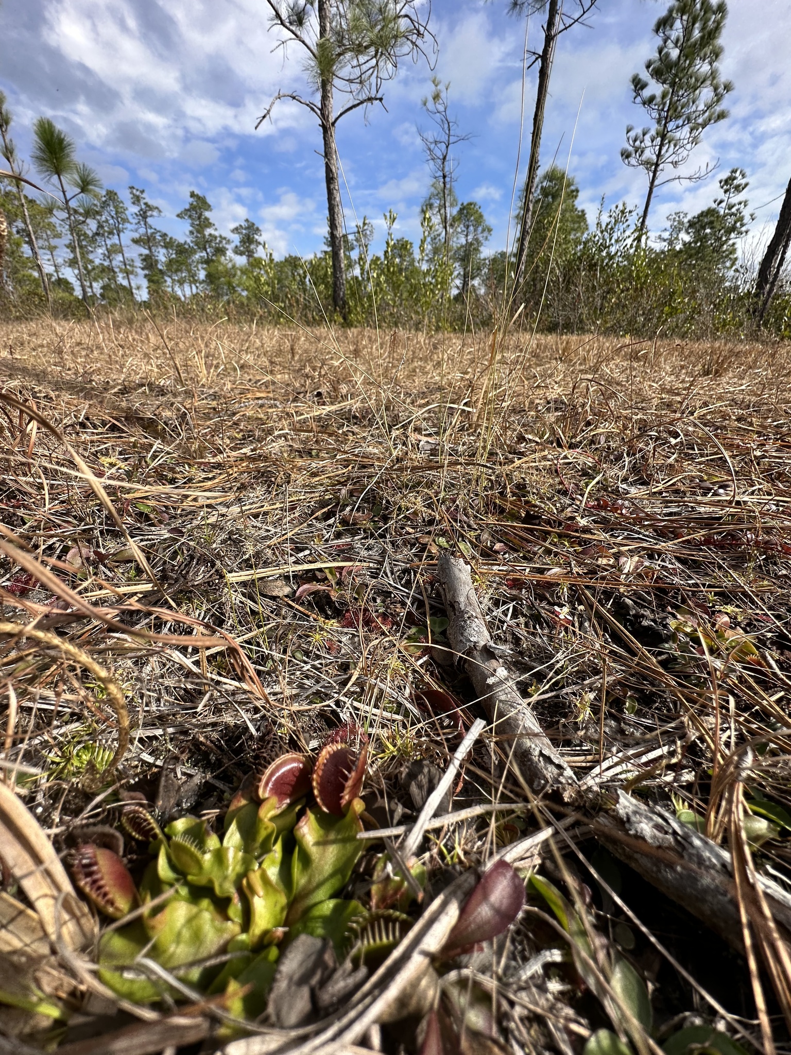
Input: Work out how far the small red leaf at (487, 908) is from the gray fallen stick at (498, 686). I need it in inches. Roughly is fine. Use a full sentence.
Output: From the small red leaf at (487, 908) to the gray fallen stick at (498, 686) it is 3 in.
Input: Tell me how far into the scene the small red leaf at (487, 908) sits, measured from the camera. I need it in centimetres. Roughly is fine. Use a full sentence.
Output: The distance between the lens and the small red leaf at (487, 908) is 15 cm.
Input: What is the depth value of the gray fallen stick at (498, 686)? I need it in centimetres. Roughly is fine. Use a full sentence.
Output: Measured from the camera, the gray fallen stick at (498, 686) is 22 cm away.
